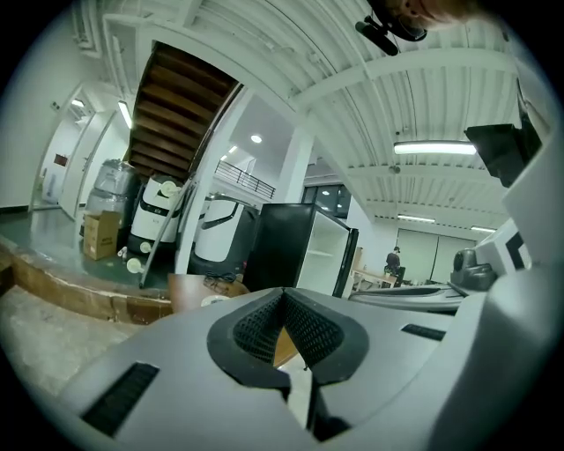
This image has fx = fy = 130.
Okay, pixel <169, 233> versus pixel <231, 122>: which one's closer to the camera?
Pixel <231, 122>.
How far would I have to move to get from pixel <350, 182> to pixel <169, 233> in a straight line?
roughly 483 cm
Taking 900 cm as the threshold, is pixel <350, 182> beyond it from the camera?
No.
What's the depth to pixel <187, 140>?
231 cm from the camera.
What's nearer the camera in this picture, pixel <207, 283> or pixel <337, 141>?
I'd say pixel <207, 283>.
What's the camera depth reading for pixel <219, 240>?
I'd estimate 194 cm.
